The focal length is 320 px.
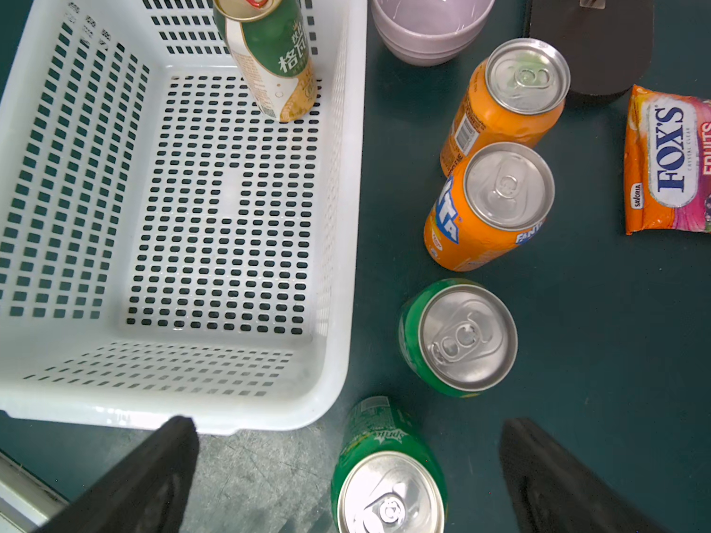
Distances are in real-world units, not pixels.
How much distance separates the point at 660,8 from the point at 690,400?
0.395 meters

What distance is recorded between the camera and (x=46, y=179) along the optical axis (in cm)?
24.2

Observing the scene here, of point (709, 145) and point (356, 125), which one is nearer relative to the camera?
point (356, 125)

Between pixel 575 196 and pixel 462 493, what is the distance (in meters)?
0.283

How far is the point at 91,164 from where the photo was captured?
0.277 metres

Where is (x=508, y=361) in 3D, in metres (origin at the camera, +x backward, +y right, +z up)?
(-0.191, 0.088, -0.051)

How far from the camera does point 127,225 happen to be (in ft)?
1.006

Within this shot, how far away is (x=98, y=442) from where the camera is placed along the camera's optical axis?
28.6cm

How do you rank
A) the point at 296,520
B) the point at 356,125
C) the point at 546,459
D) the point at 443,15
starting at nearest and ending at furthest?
the point at 546,459 < the point at 356,125 < the point at 296,520 < the point at 443,15

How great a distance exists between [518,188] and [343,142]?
11.8 cm

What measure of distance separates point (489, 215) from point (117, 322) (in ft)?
1.104

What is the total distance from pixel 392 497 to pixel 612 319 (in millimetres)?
266

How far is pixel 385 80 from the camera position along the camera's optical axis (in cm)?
35.2

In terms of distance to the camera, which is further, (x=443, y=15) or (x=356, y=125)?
(x=443, y=15)

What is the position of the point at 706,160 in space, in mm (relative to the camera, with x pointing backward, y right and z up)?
(-301, 318, 91)

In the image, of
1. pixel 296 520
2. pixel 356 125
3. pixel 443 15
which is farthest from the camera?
pixel 443 15

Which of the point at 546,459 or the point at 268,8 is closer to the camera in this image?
the point at 546,459

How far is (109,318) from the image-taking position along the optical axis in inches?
11.49

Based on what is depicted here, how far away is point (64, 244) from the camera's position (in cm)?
25.6

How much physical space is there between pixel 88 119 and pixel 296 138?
0.190m

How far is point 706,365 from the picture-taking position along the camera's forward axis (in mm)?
302

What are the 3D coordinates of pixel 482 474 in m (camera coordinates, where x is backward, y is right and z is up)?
(-0.284, 0.108, -0.166)

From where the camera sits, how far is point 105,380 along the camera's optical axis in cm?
20.8
